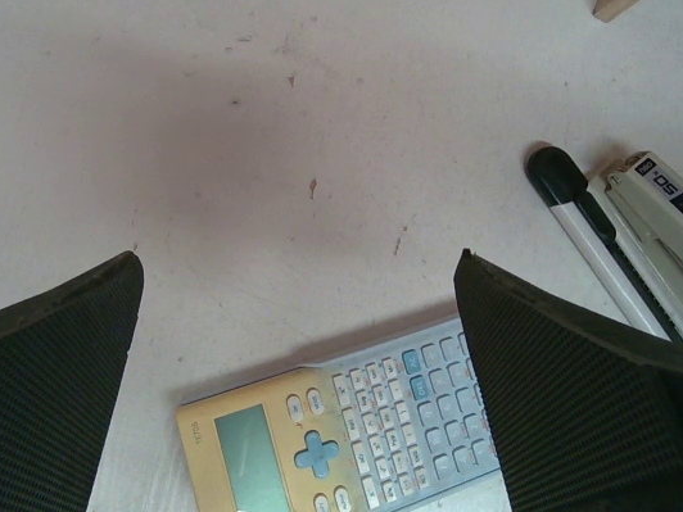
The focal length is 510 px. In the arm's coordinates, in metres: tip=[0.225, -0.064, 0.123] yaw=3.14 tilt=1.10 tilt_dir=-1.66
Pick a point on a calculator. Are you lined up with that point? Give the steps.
Calculator: pixel (354, 417)
Where the gripper would land if it went straight down: (259, 284)
Error right in the picture ≈ 0.046 m
Error up in the picture ≈ -0.064 m
Picture right, in the arm's axes = (cos(yaw), sin(yaw)) = (cos(3.14), sin(3.14)) = (-1.000, 0.002)
Picture up, in the arm's axes = (-sin(yaw), cos(yaw)) = (-0.002, -1.000)
Move = error right · picture right + error up · picture up = 0.046 · (-1.000, 0.002) + (-0.064) · (-0.002, -1.000) = (-0.046, 0.064) m
Target = tip + move = (0.225, -0.064) + (-0.046, 0.064) = (0.179, 0.000) m
Distance to move = √((-0.046)² + 0.064²) = 0.079 m
Lined up (within 0.02 m)? 0.079 ≥ 0.02, so no
